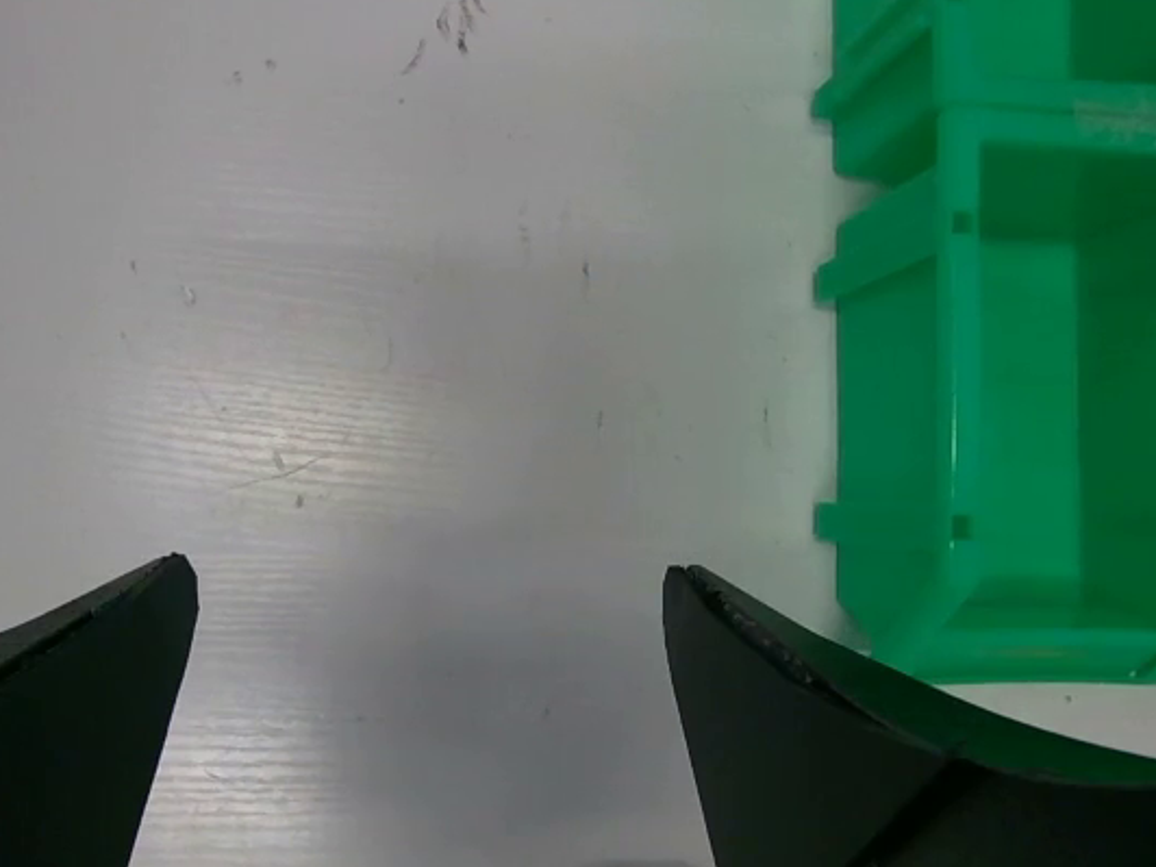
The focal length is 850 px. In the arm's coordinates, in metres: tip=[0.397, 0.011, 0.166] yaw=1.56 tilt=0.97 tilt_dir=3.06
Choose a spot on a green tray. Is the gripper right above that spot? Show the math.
Green tray: pixel (1031, 546)
Spot straight below the gripper: (402, 563)
Error right in the image ≈ 0.242 m
Error up in the image ≈ 0.009 m
Image right, in the arm's axes = (cos(yaw), sin(yaw)) = (cos(1.56), sin(1.56)) = (0.011, 1.000)
Image up, in the arm's axes = (-sin(yaw), cos(yaw)) = (-1.000, 0.011)
Move = error right × image right + error up × image up = 0.242 × (0.011, 1.000) + 0.009 × (-1.000, 0.011) = (-0.006, 0.242) m
New position = tip + move = (0.397, 0.011) + (-0.006, 0.242) = (0.391, 0.253) m
Distance to move = √((-0.006)² + 0.242²) = 0.242 m
Lined up (within 0.02 m)? 0.242 ≥ 0.02, so no
